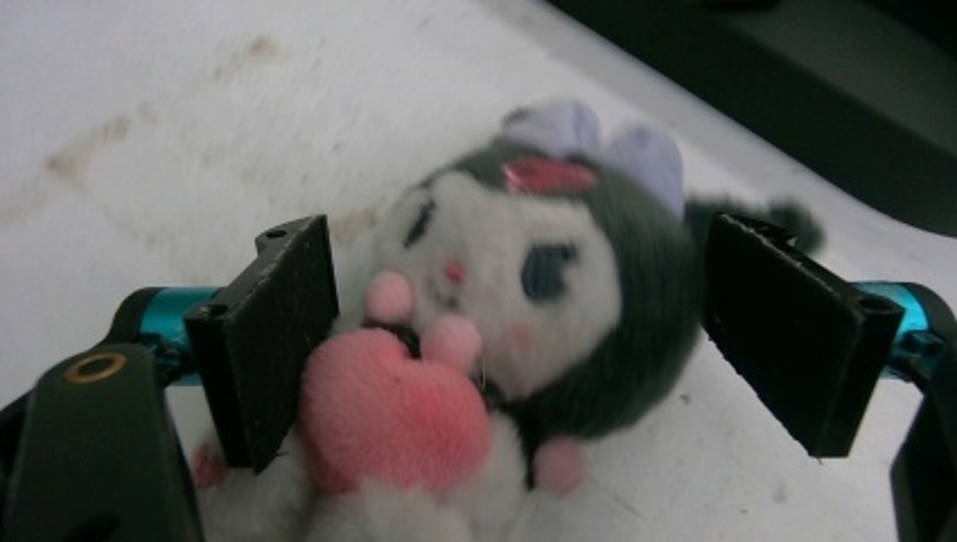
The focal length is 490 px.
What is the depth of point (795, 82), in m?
0.166
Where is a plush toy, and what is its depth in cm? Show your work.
Location: (542, 240)
Edge pixels: (377, 249), (579, 446)
Span in the image = sqrt((579 - 377)^2 + (446 - 249)^2) = 282 px
Actual span: about 4.9 cm
Distance from the camera = focal length * actual span / span in the image = 490 * 4.9 / 282 = 8.5 cm
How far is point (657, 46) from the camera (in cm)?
18.5
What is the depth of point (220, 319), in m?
0.066
